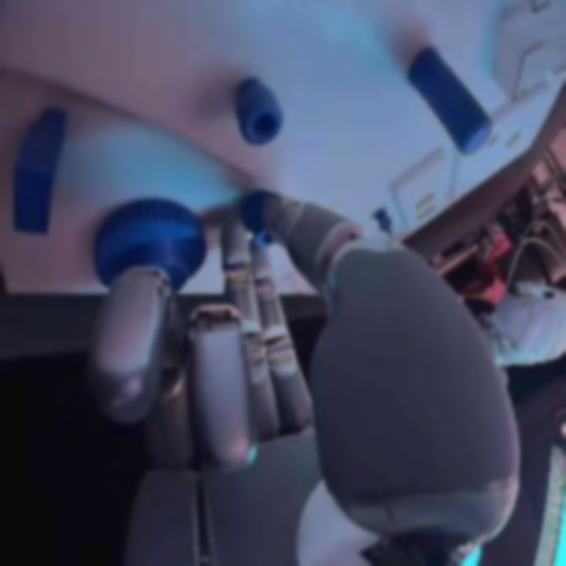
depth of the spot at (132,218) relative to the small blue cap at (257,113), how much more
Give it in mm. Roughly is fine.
Approx. 33 millimetres.
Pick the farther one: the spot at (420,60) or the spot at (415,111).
The spot at (415,111).
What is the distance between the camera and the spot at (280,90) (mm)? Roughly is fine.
Approx. 74 millimetres.
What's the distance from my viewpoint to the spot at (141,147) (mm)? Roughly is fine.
Approx. 75 millimetres.
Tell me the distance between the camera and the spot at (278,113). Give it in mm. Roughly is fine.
Approx. 62 millimetres.
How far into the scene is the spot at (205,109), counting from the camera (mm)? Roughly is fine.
Approx. 70 millimetres.
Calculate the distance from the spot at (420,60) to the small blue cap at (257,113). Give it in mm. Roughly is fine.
Approx. 69 millimetres.
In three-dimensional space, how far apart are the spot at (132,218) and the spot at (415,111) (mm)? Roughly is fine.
Approx. 146 millimetres.
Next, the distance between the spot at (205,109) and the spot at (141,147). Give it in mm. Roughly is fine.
Approx. 27 millimetres.
